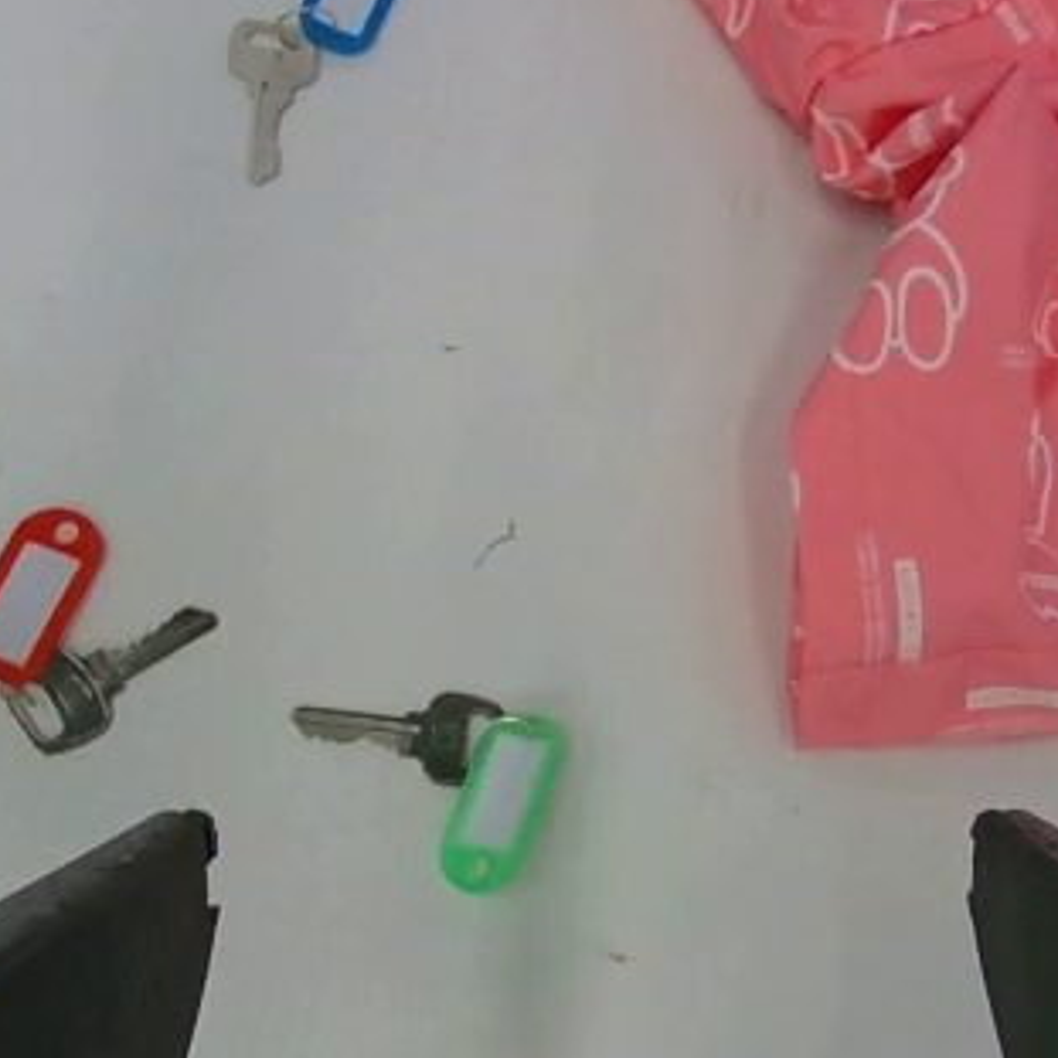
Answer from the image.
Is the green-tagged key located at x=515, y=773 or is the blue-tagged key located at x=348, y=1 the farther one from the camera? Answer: blue-tagged key
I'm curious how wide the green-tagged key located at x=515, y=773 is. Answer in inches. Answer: 0.8
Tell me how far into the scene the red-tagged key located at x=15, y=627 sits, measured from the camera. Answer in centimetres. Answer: 31.6
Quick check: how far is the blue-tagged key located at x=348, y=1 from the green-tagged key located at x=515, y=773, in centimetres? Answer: 23.3
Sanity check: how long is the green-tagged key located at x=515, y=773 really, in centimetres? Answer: 4.5
